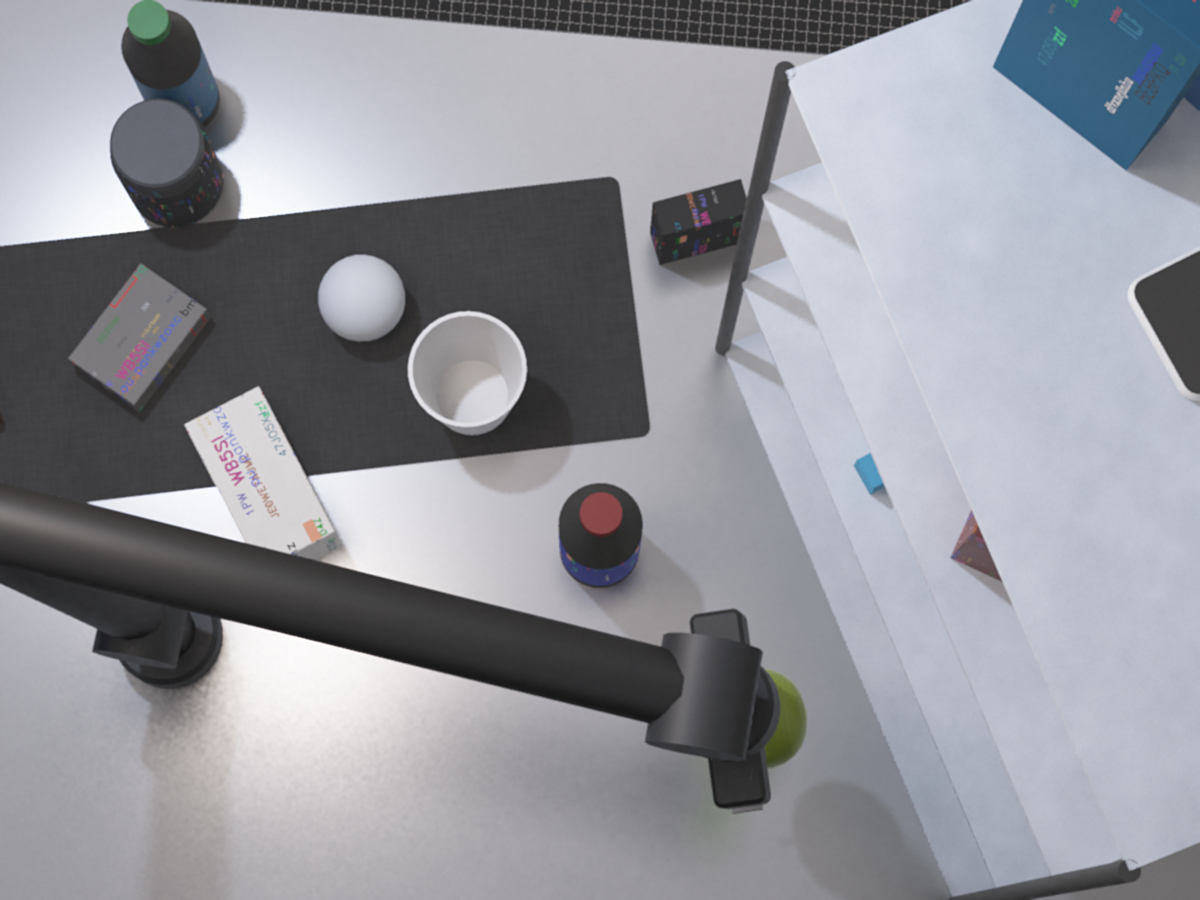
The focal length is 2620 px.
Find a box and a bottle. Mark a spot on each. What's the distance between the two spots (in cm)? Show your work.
Box: pixel (697, 221), depth ≈ 198.6 cm
Bottle: pixel (169, 60), depth ≈ 194.7 cm
Offset in the image plane ≈ 41.0 cm
Depth offset = 198.6 − 194.7 = 3.9 cm
Distance = √(offset in the image plane² + depth offset²) = √(41.0² + 3.9²) = 41.2 cm
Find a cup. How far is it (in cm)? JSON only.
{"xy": [467, 371], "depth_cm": 204.2}
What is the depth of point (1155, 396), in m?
1.391
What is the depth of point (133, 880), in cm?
196.9
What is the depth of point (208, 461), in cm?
196.1
